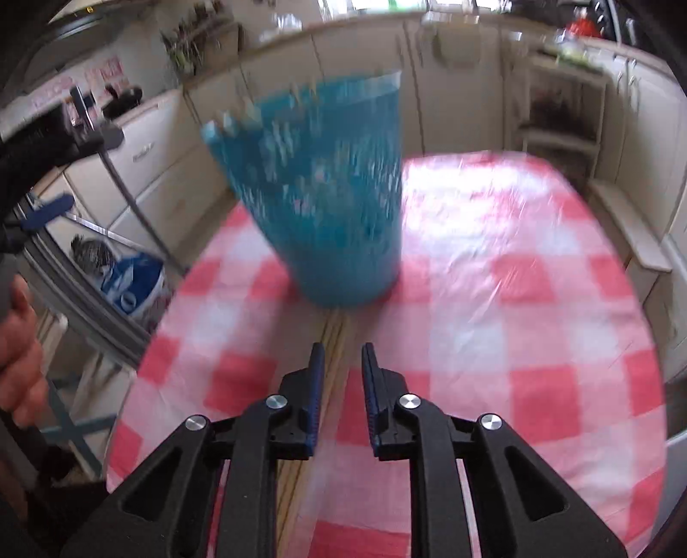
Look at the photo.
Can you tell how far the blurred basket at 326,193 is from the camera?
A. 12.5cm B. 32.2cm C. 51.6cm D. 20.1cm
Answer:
A. 12.5cm
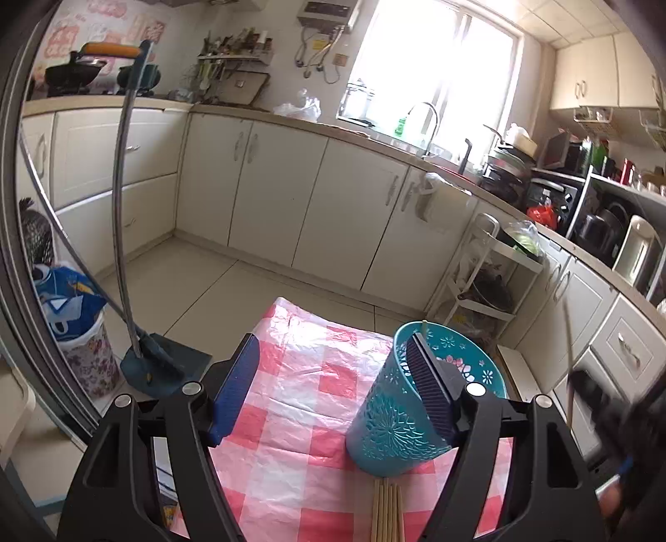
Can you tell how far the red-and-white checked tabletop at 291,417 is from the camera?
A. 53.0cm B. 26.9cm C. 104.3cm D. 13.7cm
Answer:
B. 26.9cm
